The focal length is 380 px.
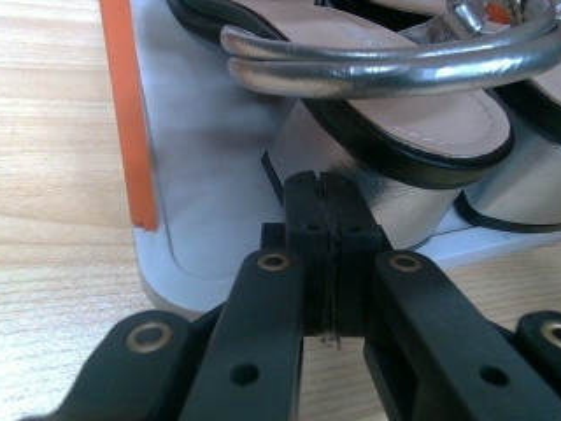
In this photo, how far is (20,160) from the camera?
0.429 ft

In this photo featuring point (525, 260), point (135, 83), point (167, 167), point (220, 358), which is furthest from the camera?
point (525, 260)

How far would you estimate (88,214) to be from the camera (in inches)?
4.93

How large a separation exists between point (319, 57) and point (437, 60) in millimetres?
20

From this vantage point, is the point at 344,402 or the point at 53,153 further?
the point at 53,153

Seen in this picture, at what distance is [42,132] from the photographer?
0.14 metres

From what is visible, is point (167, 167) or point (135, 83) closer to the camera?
point (135, 83)

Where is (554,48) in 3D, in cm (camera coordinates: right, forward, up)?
(5.0, 6.7, 2.9)

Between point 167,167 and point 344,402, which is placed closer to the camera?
point 344,402

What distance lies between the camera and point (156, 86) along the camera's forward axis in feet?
0.50

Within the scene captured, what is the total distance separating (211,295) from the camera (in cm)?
10.8

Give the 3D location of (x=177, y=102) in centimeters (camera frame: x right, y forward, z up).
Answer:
(-4.0, 15.0, 4.2)

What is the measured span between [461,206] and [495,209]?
1.2 centimetres

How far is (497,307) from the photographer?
0.458 ft

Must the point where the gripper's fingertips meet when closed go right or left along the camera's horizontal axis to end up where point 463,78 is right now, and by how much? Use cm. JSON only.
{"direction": "right", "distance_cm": 2.3}

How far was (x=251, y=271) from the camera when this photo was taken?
72 mm

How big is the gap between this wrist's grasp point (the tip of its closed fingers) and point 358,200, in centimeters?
2.1

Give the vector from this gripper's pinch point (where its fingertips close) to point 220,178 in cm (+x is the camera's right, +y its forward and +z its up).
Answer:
(-2.9, 2.7, 0.7)

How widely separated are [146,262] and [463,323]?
8.4 cm

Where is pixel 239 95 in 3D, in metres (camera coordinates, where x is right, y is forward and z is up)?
(-0.017, 0.161, 0.048)

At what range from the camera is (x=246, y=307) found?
0.06 meters

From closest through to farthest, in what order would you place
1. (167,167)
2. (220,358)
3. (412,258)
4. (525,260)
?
(220,358) < (412,258) < (167,167) < (525,260)

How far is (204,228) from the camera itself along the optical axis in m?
0.12

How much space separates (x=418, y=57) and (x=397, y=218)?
0.04 metres

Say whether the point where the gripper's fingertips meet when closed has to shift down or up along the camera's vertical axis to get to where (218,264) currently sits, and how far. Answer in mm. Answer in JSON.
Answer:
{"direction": "down", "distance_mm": 21}

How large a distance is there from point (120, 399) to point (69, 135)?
0.12 m

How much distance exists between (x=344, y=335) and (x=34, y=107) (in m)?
0.14
